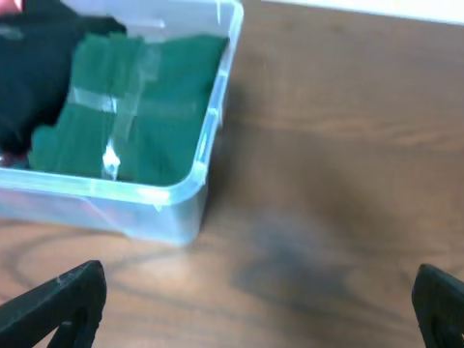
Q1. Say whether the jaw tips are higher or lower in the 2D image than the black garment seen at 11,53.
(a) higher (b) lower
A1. b

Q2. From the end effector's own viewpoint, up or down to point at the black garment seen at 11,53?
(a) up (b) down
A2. a

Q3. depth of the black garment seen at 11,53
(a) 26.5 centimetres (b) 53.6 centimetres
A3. a

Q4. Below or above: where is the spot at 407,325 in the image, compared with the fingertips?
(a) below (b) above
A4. a

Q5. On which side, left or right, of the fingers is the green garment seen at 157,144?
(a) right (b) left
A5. b

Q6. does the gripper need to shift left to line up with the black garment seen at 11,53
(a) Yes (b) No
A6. a

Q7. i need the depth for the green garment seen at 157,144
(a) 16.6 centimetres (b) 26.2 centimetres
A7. b

